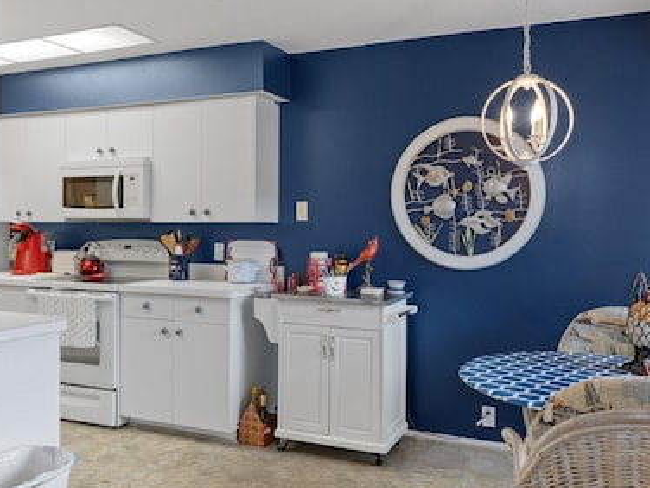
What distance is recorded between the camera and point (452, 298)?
379cm

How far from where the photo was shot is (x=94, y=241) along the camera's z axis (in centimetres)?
480

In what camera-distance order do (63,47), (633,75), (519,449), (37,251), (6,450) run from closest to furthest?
(519,449) < (6,450) < (633,75) < (63,47) < (37,251)

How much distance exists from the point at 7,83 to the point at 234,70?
6.46 feet

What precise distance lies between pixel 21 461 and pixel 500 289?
8.47ft

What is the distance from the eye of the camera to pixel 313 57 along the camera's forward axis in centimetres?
415

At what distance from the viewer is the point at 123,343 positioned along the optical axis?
13.2ft

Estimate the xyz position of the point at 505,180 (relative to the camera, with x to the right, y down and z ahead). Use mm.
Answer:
(1017, -355, 3631)

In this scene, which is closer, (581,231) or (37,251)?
(581,231)

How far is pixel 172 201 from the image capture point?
4203 millimetres

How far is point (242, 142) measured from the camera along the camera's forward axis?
397 cm

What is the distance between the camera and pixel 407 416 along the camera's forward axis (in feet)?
12.8

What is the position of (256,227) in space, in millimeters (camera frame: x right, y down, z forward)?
(-463, -111, 4338)

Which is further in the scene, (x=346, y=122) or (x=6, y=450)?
(x=346, y=122)

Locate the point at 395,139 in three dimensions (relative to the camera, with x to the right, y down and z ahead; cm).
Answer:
(43, -64, 393)

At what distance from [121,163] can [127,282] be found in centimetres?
84

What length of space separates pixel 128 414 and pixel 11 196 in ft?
6.32

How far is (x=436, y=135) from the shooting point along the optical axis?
3.79 m

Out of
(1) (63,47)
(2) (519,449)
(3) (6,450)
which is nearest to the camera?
(2) (519,449)

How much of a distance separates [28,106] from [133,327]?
1.93 meters

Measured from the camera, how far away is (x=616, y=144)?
3467 millimetres

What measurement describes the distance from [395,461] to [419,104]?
2.06 metres
